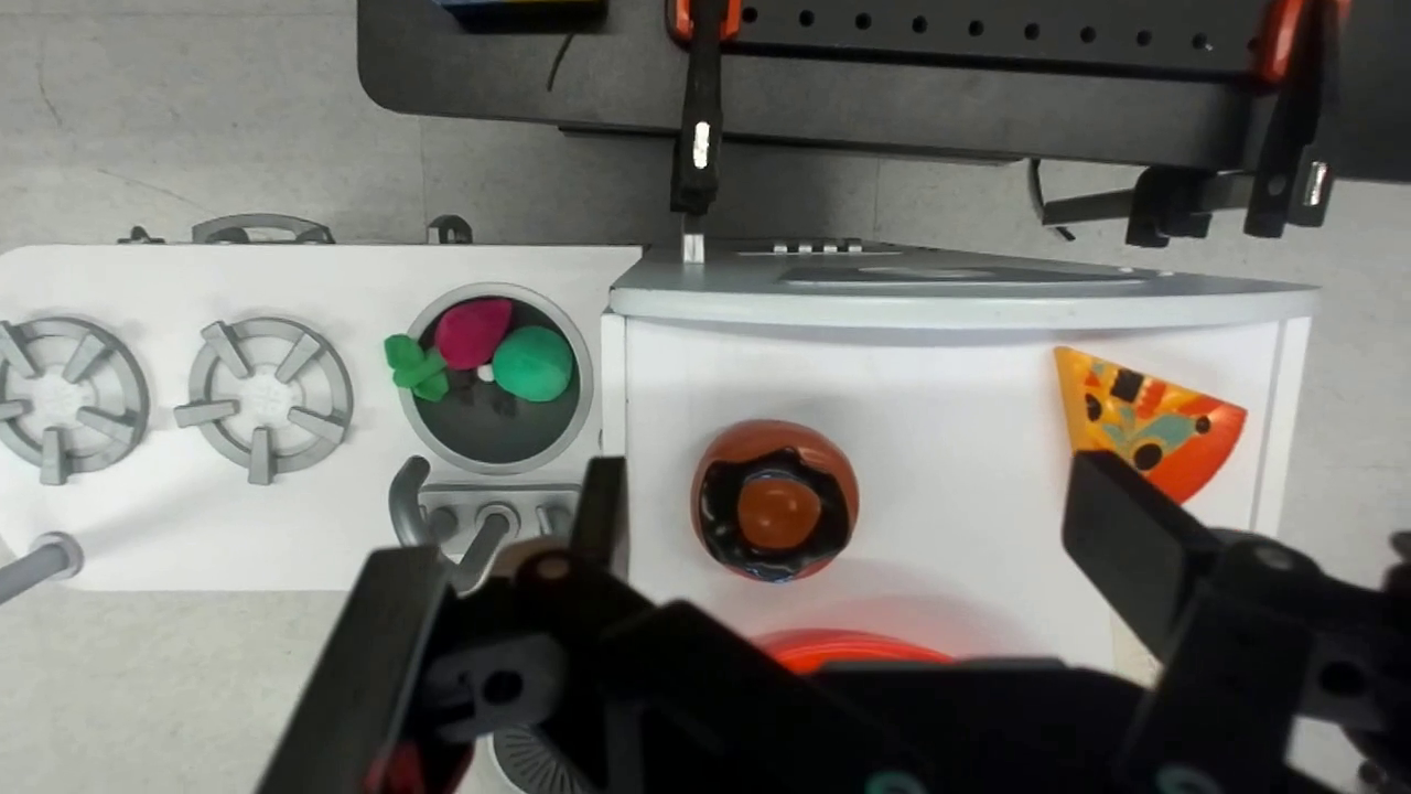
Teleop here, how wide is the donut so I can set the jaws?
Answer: around 5.8 centimeters
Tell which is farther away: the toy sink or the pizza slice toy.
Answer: the toy sink
